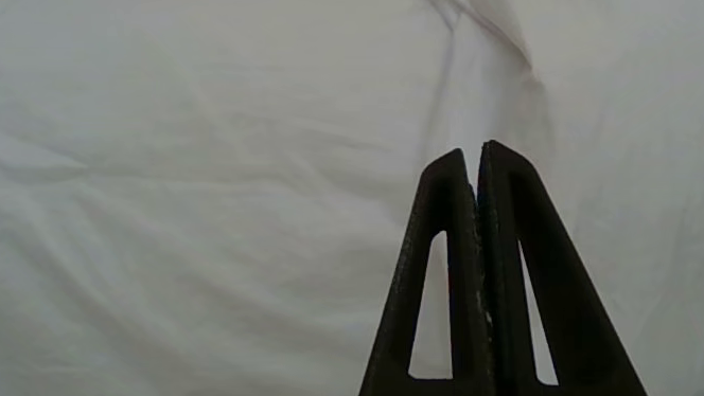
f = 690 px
How far is pixel column 374, row 150 to pixel column 51, row 272?
a) 0.130 m b) 0.220 m
b)
Tell me how far into the scene pixel column 636, row 262 sits, measured from the camera.
a) 0.073 m b) 0.158 m c) 0.342 m
c)
Measure the straight-line distance from pixel column 12, row 0 to pixel column 249, row 25.
a) 0.166 m b) 0.271 m
a)
Of the two, pixel column 341, row 263 and pixel column 12, row 0, which is closest to the camera?
a) pixel column 341, row 263 b) pixel column 12, row 0
a)
